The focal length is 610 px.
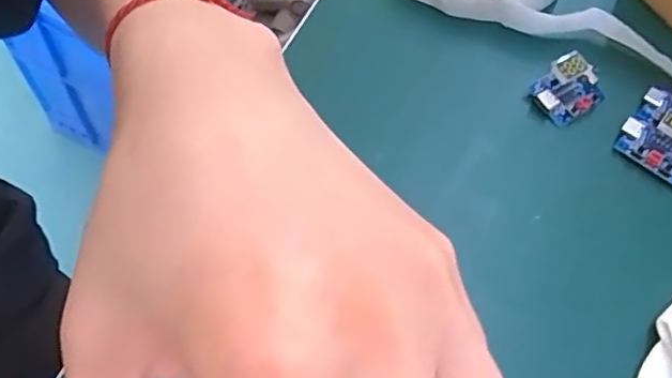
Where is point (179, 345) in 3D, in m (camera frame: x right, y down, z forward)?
(-0.031, 0.031, 0.125)

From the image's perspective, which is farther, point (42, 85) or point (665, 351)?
point (42, 85)

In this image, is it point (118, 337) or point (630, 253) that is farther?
point (630, 253)

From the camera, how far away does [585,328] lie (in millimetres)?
208

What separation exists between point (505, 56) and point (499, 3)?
2.4cm

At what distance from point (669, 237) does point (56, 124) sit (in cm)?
97.6

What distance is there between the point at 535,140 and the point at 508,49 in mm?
48

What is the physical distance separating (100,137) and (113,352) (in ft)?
3.015

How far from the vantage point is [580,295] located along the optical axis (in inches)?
8.48

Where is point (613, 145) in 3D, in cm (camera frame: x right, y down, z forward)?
(11.3, -1.8, 24.6)

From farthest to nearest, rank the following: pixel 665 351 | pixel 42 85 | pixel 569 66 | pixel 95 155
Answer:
pixel 95 155 → pixel 42 85 → pixel 569 66 → pixel 665 351

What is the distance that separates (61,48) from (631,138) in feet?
2.422

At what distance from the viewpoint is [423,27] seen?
0.915 feet

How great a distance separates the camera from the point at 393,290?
0.416 feet

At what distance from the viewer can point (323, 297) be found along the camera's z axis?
4.78 inches

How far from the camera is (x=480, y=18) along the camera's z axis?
275 millimetres

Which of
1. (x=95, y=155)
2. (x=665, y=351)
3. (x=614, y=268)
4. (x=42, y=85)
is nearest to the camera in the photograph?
(x=665, y=351)

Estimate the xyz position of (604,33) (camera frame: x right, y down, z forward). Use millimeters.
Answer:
(120, -70, 269)

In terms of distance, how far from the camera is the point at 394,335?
12.4 centimetres

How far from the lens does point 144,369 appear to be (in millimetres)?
135

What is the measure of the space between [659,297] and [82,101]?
0.838 metres

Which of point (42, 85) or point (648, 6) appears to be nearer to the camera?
point (648, 6)

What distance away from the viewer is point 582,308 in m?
0.213
